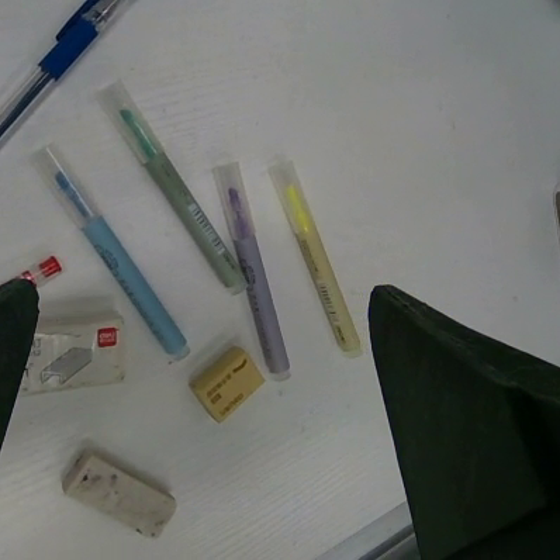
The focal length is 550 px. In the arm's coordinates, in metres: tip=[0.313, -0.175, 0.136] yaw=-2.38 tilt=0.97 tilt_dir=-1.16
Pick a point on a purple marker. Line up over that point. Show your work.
Purple marker: at (249, 268)
Going straight down, the gripper lands at: (93, 267)
Offset right in the picture ≈ 0.079 m
Offset up in the picture ≈ -0.002 m
Picture right, in the arm's axes = (cos(yaw), sin(yaw)) = (cos(-2.38), sin(-2.38)) = (-0.724, -0.690)
Picture up, in the arm's axes = (-sin(yaw), cos(yaw)) = (0.690, -0.724)
Move = offset right × picture right + offset up × picture up = 0.079 × (-0.724, -0.690) + (-0.002) × (0.690, -0.724) = (-0.059, -0.053) m
Goal = tip + move = (0.313, -0.175) + (-0.059, -0.053) = (0.254, -0.228) m
Length of the move = √((-0.059)² + (-0.053)²) = 0.079 m
Lined up already (within 0.02 m)? 0.079 ≥ 0.02, so no
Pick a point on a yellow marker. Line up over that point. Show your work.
Yellow marker: at (317, 258)
Going straight down, the gripper lands at: (93, 267)
Offset right in the picture ≈ 0.120 m
Offset up in the picture ≈ 0.003 m
Picture right, in the arm's axes = (cos(yaw), sin(yaw)) = (cos(-2.38), sin(-2.38)) = (-0.724, -0.690)
Picture up, in the arm's axes = (-sin(yaw), cos(yaw)) = (0.690, -0.724)
Move = offset right × picture right + offset up × picture up = 0.120 × (-0.724, -0.690) + 0.003 × (0.690, -0.724) = (-0.085, -0.085) m
Goal = tip + move = (0.313, -0.175) + (-0.085, -0.085) = (0.228, -0.260) m
Length of the move = √((-0.085)² + (-0.085)²) = 0.120 m
Lined up already (within 0.02 m)? 0.120 ≥ 0.02, so no
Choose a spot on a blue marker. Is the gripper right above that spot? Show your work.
Blue marker: at (113, 253)
Going straight down, the gripper lands at: (93, 267)
Offset right in the picture ≈ 0.007 m
Offset up in the picture ≈ 0.006 m
Picture right, in the arm's axes = (cos(yaw), sin(yaw)) = (cos(-2.38), sin(-2.38)) = (-0.724, -0.690)
Picture up, in the arm's axes = (-sin(yaw), cos(yaw)) = (0.690, -0.724)
Move = offset right × picture right + offset up × picture up = 0.007 × (-0.724, -0.690) + 0.006 × (0.690, -0.724) = (-0.001, -0.009) m
Goal = tip + move = (0.313, -0.175) + (-0.001, -0.009) = (0.312, -0.184) m
Length of the move = √((-0.001)² + (-0.009)²) = 0.009 m
Lined up (within 0.02 m)? 0.009 < 0.02, so yes
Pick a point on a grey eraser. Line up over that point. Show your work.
Grey eraser: at (120, 493)
Going straight down, the gripper lands at: (93, 267)
Offset right in the picture ≈ 0.012 m
Offset up in the picture ≈ -0.105 m
Picture right, in the arm's axes = (cos(yaw), sin(yaw)) = (cos(-2.38), sin(-2.38)) = (-0.724, -0.690)
Picture up, in the arm's axes = (-sin(yaw), cos(yaw)) = (0.690, -0.724)
Move = offset right × picture right + offset up × picture up = 0.012 × (-0.724, -0.690) + (-0.105) × (0.690, -0.724) = (-0.081, 0.068) m
Goal = tip + move = (0.313, -0.175) + (-0.081, 0.068) = (0.232, -0.107) m
Length of the move = √((-0.081)² + 0.068²) = 0.106 m
Lined up already (within 0.02 m)? 0.106 ≥ 0.02, so no
